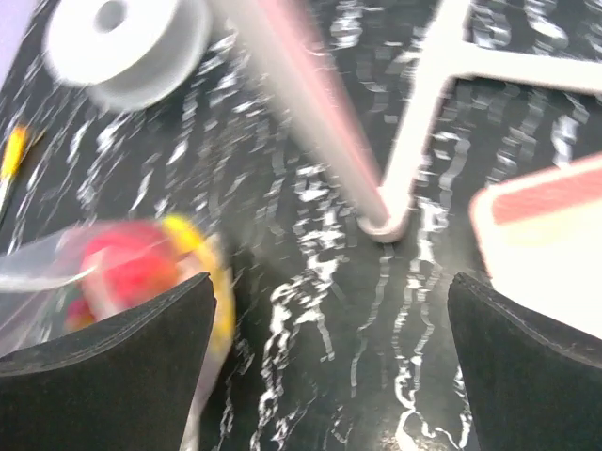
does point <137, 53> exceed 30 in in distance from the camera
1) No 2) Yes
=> 1)
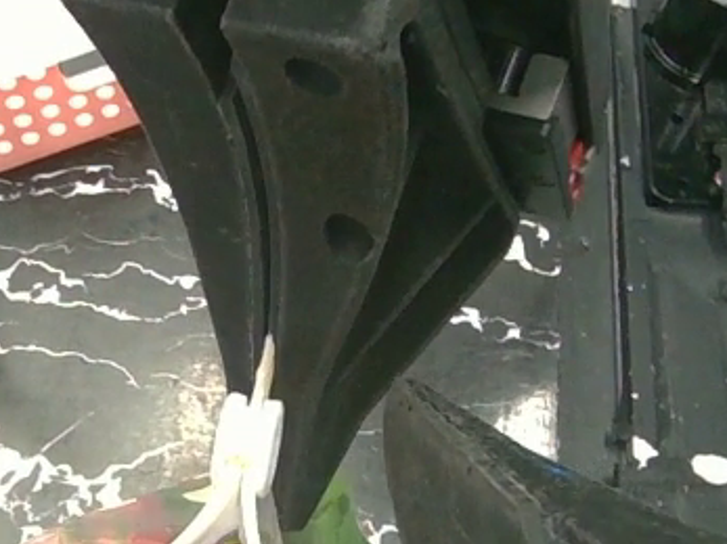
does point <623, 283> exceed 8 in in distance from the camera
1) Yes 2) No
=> 1)
